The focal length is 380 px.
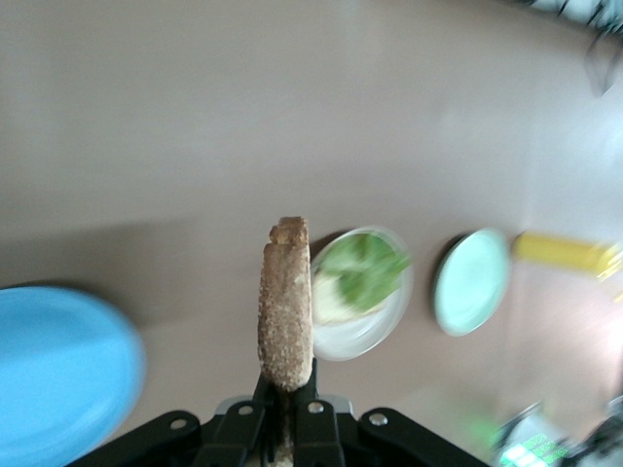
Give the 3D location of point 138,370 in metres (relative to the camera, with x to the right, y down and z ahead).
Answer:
(-0.204, 0.154, 0.434)

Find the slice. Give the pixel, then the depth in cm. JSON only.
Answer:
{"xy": [284, 306], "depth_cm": 13.6}

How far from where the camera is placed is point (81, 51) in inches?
13.92

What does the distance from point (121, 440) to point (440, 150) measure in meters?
0.630

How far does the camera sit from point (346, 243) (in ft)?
1.750

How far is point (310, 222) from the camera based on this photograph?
1.724 feet

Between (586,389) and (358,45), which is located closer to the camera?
(358,45)

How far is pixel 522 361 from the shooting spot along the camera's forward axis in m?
0.927

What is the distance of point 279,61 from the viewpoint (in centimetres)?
45.9

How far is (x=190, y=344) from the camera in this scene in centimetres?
46.4

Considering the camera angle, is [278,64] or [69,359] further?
[278,64]

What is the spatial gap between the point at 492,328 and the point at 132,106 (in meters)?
0.798

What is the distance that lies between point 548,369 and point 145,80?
114.6 cm

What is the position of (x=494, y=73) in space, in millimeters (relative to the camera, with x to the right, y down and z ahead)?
(322, -295, 672)

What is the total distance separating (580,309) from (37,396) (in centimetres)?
123.3

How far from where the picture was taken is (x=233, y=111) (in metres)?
0.440

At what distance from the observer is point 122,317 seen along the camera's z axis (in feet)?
1.362

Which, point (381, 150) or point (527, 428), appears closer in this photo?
point (381, 150)
